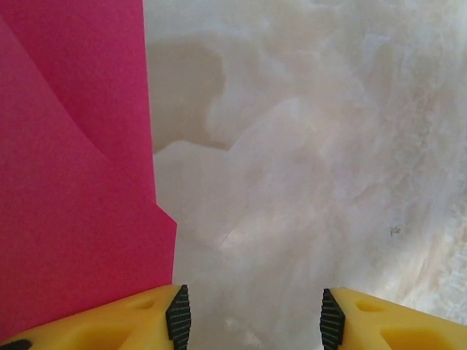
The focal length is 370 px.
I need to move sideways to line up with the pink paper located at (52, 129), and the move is 3.6 cm left.
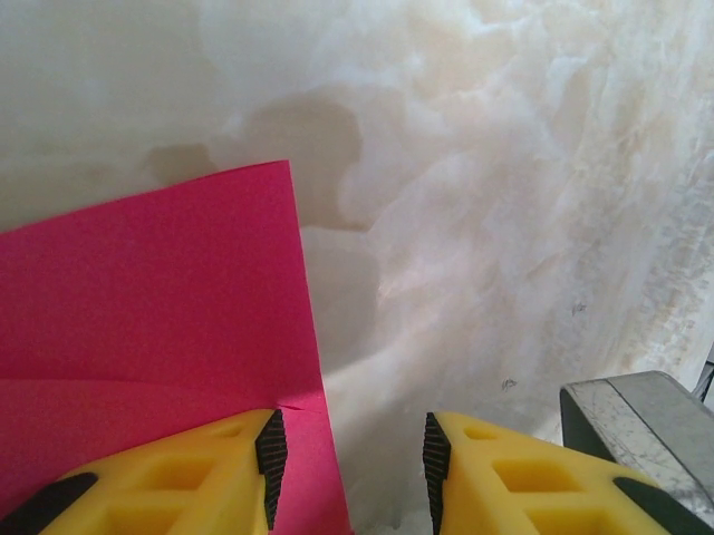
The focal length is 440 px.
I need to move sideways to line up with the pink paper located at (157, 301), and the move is 3.0 cm left.
